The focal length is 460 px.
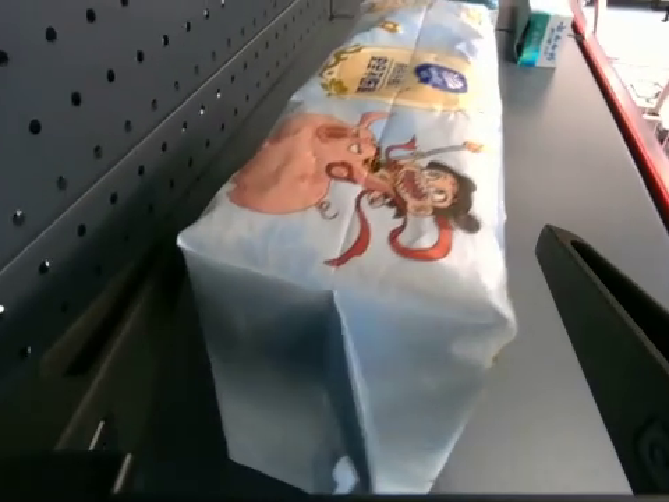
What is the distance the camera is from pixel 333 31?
21.53 inches

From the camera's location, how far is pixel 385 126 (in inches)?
5.20

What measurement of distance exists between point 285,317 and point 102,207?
0.144 meters

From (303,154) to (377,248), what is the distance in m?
0.038

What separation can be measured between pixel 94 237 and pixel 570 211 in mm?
264

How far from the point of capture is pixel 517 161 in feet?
1.067

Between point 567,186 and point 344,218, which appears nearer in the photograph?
point 344,218

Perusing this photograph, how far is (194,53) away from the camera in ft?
0.864

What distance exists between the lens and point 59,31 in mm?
169

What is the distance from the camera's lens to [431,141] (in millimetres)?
127

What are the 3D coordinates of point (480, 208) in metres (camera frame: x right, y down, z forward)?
(0.034, -0.010, 0.108)

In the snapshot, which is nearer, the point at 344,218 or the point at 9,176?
the point at 344,218

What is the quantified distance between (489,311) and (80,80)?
0.180m

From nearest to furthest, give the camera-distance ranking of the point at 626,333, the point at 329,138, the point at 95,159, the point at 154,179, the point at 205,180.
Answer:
the point at 626,333 < the point at 329,138 < the point at 95,159 < the point at 154,179 < the point at 205,180

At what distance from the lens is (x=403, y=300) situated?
8.9cm

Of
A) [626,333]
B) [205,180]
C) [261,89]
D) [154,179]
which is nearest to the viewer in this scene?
[626,333]

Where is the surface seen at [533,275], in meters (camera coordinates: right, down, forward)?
(0.105, 0.013, 0.239)

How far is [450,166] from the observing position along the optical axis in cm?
11.8

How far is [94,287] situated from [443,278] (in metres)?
0.171

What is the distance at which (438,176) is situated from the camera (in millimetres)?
115

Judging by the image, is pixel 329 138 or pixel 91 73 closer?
pixel 329 138

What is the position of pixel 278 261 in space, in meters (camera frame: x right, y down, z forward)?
(-0.012, 0.002, 0.094)
